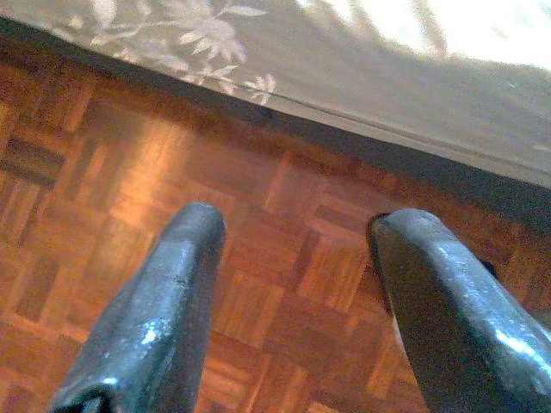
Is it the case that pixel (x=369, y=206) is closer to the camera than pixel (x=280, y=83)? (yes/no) no
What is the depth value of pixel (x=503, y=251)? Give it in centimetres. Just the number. 66.2
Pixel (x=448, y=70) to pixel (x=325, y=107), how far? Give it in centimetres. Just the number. 15.5
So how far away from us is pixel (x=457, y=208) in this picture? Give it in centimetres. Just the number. 66.4
